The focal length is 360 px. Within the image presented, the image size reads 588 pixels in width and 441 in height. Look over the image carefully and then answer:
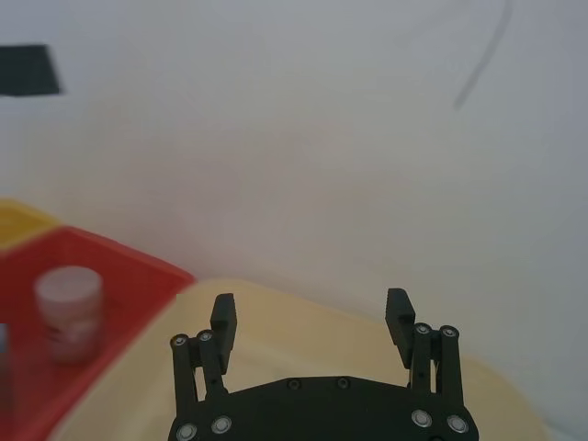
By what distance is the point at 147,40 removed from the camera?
399 millimetres

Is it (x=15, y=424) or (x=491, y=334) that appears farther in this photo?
(x=491, y=334)

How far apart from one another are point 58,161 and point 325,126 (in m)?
0.367

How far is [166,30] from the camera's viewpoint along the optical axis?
0.390 metres

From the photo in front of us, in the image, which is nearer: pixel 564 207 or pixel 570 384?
pixel 564 207

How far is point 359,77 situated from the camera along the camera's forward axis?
0.363 m

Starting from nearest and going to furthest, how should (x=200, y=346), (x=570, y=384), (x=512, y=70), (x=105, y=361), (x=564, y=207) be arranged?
(x=200, y=346) < (x=105, y=361) < (x=512, y=70) < (x=564, y=207) < (x=570, y=384)

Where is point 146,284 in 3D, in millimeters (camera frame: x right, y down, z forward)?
(-167, 73, 408)

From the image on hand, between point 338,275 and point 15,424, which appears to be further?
point 338,275

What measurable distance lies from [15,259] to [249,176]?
257 millimetres

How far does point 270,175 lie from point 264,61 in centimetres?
12.2

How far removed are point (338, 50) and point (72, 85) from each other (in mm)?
327

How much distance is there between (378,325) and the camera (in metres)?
0.388

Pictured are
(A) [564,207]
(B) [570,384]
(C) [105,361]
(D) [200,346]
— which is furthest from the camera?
(B) [570,384]

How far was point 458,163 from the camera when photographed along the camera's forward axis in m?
0.370

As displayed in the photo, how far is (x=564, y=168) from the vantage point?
0.349m

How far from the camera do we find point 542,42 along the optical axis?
1.046ft

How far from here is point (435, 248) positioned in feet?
1.337

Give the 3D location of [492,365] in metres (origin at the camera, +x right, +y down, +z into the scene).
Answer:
(0.244, 0.179, 0.441)

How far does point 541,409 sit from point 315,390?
0.486m

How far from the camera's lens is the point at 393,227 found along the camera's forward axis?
1.344ft

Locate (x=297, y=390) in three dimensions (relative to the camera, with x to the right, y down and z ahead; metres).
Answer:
(0.001, 0.051, 0.108)

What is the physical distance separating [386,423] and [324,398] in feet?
0.060
